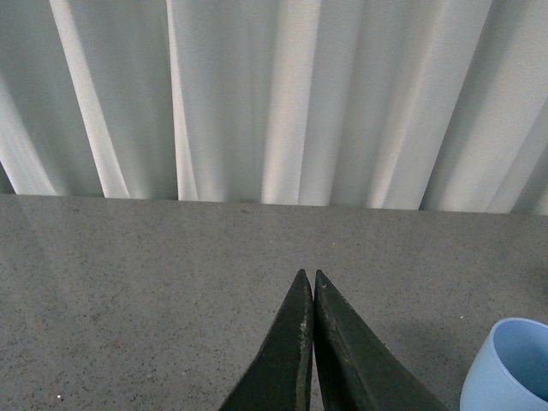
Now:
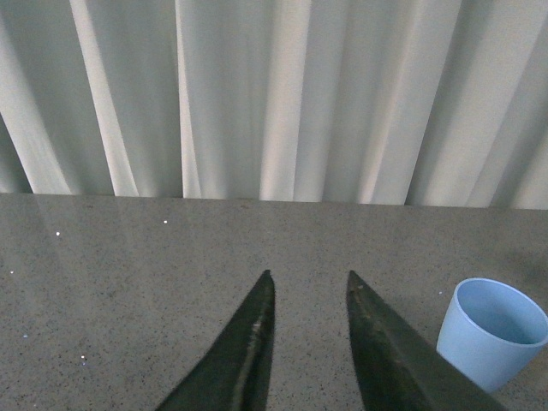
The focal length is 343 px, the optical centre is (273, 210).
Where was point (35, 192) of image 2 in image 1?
[17, 192]
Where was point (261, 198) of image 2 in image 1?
[263, 201]
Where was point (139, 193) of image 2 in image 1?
[131, 195]
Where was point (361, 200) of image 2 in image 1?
[372, 204]
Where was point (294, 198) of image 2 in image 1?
[300, 201]
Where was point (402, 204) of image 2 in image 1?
[416, 209]
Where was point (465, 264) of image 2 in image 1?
[488, 281]
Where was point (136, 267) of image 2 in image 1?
[124, 284]
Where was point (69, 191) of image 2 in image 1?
[54, 192]
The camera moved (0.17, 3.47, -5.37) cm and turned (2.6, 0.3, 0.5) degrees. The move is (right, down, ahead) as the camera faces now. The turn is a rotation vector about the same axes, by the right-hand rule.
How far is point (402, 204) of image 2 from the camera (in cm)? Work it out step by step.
In image 1: (416, 209)
Lens distortion: small
Without the rotation = (416, 209) rotated by (-2.6, -0.3, -0.5) degrees = (414, 223)
Parallax in y = 223 - 204 = 19 px
Pixels from centre = 223 - 210 = 13 px
Depth = (focal length * move down - pixels from centre * move ahead) / parallax = (343 * 3.47 - 13 * (-5.37)) / 19 = (1190.21 - (-69.81)) / 19 = 1260.02 / 19 = 66.3 cm
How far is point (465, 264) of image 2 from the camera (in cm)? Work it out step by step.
In image 1: (488, 281)
Lens distortion: small
Without the rotation = (488, 281) rotated by (-2.6, -0.3, -0.5) degrees = (488, 295)
Parallax in y = 295 - 264 = 31 px
Pixels from centre = 295 - 210 = 85 px
Depth = (focal length * move down - pixels from centre * move ahead) / parallax = (343 * 3.47 - 85 * (-5.37)) / 31 = (1190.21 - (-456.45)) / 31 = 1646.66 / 31 = 53.1 cm
